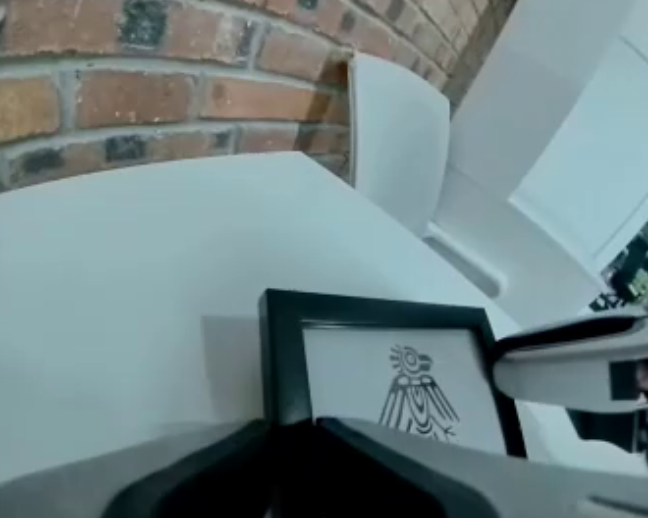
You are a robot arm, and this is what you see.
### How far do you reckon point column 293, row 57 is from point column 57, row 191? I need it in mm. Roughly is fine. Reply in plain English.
About 284 millimeters.

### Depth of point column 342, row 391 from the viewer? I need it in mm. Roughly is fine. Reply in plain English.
The depth is 118 millimeters.

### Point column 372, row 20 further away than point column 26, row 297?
yes

